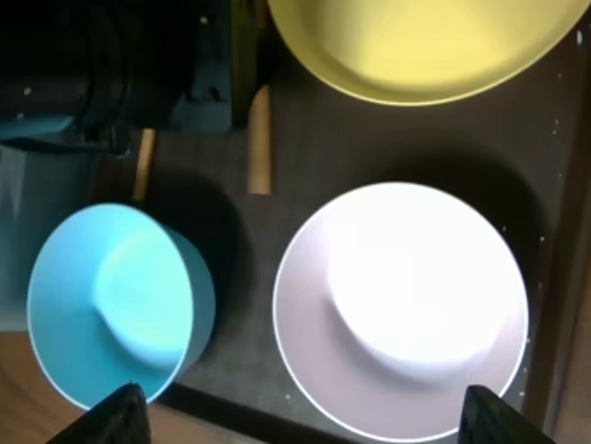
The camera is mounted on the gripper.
foreground pick, the surface at x=428, y=119 vs the surface at x=73, y=279: surface at x=428, y=119
less depth (the surface at x=400, y=215 vs the surface at x=136, y=204): surface at x=400, y=215
the surface at x=296, y=282 depth estimate (centimetres): 29.5
distance the surface at x=296, y=282 to the surface at x=317, y=225 (centimetres): 3.2
depth to the surface at x=317, y=225 (centimetres): 29.0
